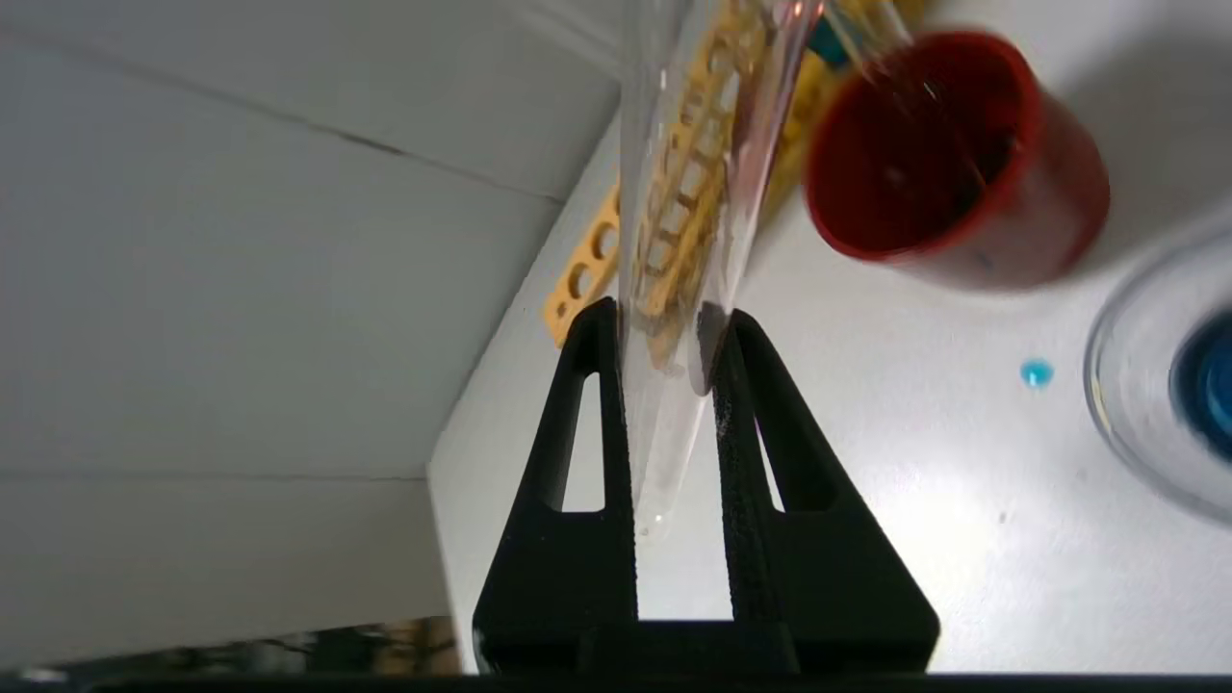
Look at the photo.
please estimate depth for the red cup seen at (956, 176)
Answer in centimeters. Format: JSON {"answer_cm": 26.7}
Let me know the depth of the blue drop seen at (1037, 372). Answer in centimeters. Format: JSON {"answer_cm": 25.3}
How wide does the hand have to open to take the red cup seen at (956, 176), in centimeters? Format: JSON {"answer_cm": 11.3}
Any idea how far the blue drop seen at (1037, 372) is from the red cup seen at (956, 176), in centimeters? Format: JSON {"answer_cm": 8.9}
